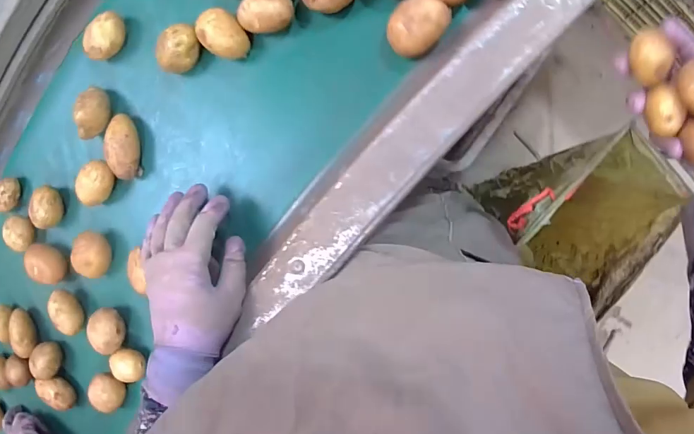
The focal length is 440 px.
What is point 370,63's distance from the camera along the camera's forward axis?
383 millimetres

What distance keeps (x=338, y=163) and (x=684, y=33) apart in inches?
12.47

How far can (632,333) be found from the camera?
43.88 inches

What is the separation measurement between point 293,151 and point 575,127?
111.9 centimetres

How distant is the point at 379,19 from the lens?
1.233ft

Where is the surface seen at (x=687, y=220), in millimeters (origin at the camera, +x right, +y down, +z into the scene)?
(290, -3, 293)

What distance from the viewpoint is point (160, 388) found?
1.002 ft

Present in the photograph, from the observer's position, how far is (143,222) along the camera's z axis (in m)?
0.424

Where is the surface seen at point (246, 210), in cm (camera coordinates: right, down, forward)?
(-9.5, -0.7, 40.7)

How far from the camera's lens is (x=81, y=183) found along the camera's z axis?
391 millimetres

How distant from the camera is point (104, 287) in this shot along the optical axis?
432 mm

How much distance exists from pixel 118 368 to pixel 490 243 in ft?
1.448

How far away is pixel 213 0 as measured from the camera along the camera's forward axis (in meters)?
0.400

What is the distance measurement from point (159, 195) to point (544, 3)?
0.400m

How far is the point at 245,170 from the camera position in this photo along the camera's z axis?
0.408 m

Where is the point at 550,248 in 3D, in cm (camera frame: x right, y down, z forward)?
(45.3, 6.5, 89.9)

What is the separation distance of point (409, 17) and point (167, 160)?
0.268 m

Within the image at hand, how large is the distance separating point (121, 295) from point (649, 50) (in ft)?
1.793
